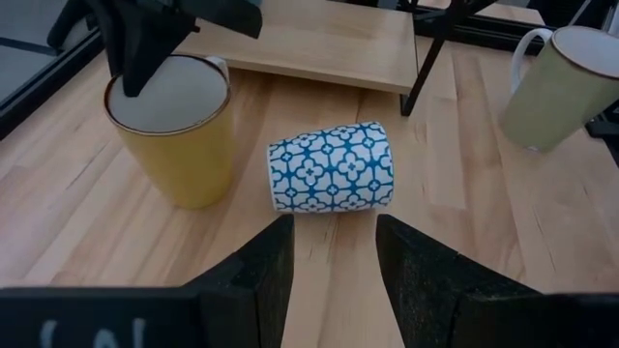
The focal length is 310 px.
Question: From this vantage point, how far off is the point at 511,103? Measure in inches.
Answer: Around 15.9 inches.

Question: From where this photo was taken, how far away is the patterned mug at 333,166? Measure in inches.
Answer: Around 10.4 inches.

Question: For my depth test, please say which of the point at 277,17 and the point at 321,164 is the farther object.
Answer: The point at 277,17.

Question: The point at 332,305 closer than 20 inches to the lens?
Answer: Yes.

